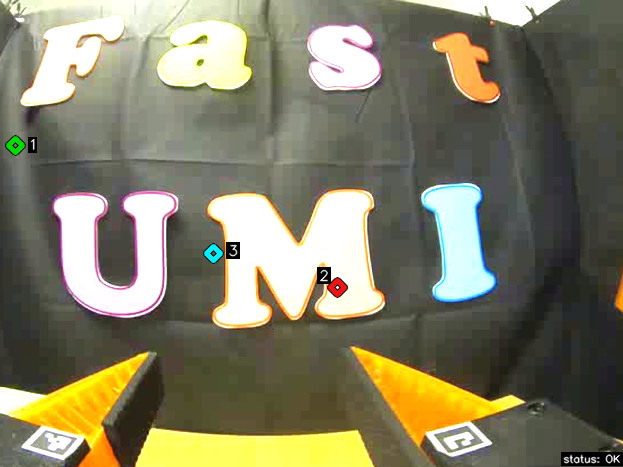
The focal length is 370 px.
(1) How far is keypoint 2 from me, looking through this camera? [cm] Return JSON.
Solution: {"estimate_cm": 70.9}
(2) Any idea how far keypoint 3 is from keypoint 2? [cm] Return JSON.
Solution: {"estimate_cm": 25.5}
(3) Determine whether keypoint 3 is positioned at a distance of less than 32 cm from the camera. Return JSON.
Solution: {"estimate": false}
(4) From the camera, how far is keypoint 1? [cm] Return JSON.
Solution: {"estimate_cm": 62.3}
